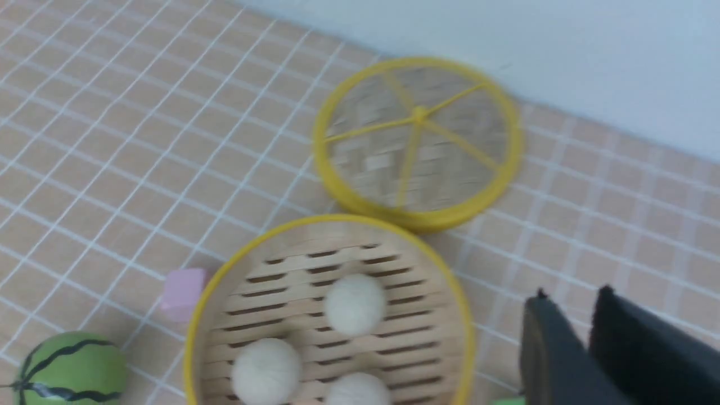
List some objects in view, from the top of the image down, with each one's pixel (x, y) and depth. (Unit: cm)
1. round yellow-rimmed basket: [418, 144]; 53.8 cm
2. round yellow-rimmed basket: [275, 286]; 45.4 cm
3. pink block: [183, 288]; 46.0 cm
4. white ball: [355, 304]; 42.6 cm
5. green object: [73, 368]; 39.0 cm
6. white ball: [266, 371]; 39.1 cm

